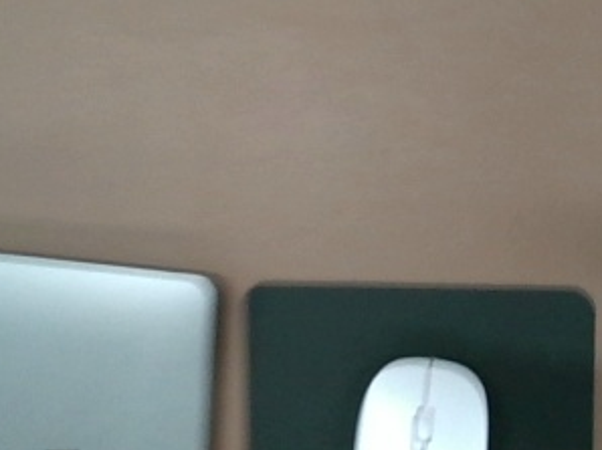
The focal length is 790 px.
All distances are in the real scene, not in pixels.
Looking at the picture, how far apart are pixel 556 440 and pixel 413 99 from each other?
169 mm

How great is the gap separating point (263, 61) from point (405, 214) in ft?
0.323

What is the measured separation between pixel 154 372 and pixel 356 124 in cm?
15.4

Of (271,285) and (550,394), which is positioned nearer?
(550,394)

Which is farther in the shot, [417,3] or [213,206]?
[213,206]

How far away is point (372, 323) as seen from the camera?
14.44 inches

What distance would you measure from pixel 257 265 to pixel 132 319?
67 mm

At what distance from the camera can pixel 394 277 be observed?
36.4 cm

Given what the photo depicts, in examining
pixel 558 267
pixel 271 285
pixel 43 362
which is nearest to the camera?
pixel 558 267

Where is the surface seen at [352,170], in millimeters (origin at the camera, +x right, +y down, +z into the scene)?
(24, -26, 365)

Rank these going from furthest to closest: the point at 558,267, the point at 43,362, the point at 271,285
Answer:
the point at 43,362, the point at 271,285, the point at 558,267

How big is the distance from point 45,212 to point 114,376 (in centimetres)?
8.9

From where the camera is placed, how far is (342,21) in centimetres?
36.1

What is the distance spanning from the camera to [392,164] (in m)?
0.360

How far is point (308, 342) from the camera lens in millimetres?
375

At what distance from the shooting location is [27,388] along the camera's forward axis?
40.5 cm

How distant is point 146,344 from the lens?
1.268 feet

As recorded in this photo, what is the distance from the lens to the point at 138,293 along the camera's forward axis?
0.386m

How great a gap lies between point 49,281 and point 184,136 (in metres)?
0.099

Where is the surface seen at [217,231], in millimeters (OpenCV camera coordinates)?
(-40, 3, 383)

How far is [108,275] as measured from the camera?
1.280ft

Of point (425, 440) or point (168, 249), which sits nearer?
point (425, 440)

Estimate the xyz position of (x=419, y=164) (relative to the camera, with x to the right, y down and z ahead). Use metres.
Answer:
(0.055, -0.028, 0.357)
